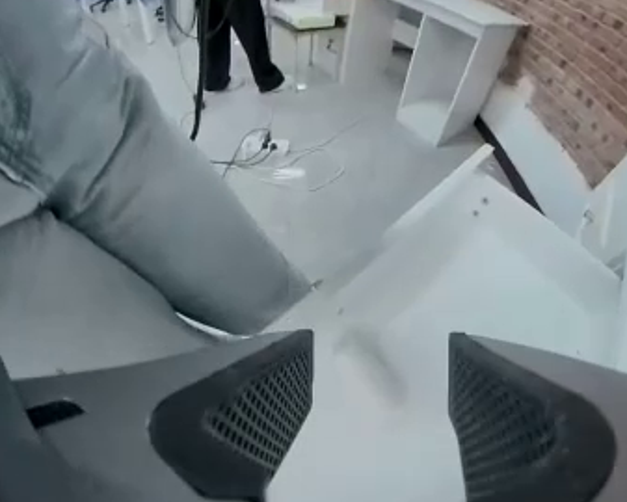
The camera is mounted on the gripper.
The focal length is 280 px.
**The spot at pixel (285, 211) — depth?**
118.8 centimetres

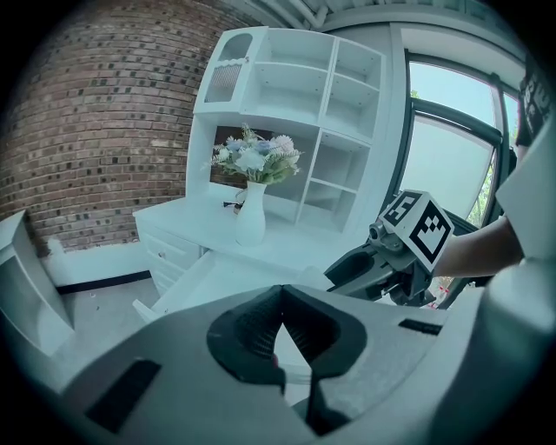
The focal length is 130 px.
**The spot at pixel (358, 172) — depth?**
64.7 centimetres

